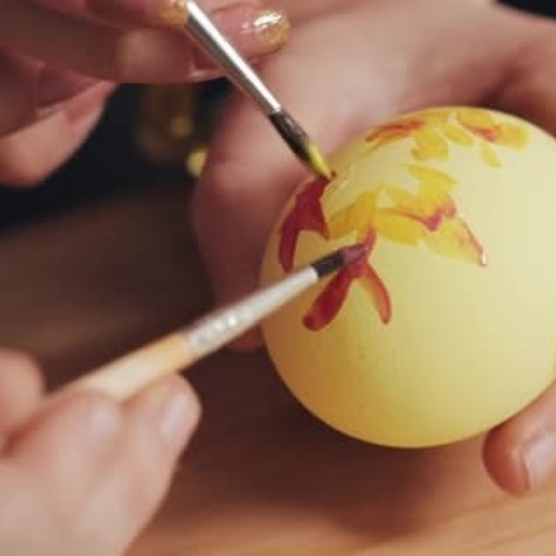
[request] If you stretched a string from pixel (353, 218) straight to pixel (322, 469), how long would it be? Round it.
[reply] About 4 centimetres.
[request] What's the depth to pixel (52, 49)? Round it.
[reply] About 24 centimetres.
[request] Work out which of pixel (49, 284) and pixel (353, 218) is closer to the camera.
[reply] Pixel (353, 218).
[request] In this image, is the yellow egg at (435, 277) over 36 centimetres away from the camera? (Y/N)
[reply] N.
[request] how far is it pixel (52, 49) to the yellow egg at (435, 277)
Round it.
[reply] About 6 centimetres.
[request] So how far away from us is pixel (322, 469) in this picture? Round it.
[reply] About 26 centimetres.
